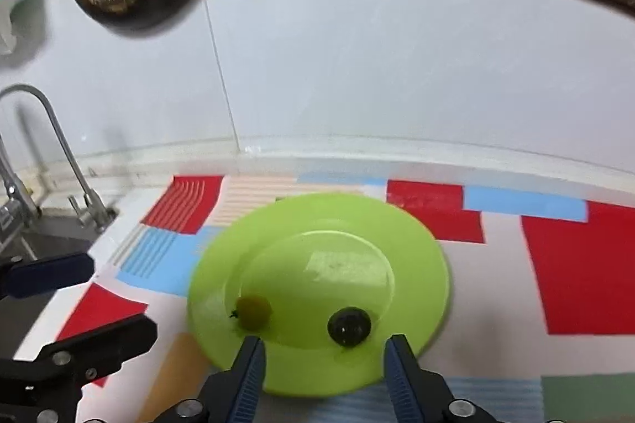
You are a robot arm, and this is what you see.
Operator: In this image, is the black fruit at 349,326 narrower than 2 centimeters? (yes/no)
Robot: no
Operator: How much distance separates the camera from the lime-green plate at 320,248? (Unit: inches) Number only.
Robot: 12.5
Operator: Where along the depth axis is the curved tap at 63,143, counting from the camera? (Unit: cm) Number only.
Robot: 33.7
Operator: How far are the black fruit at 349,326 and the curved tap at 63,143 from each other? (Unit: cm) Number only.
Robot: 42.6
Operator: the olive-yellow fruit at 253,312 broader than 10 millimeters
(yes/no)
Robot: yes
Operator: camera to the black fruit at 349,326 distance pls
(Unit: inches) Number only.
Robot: 8.9
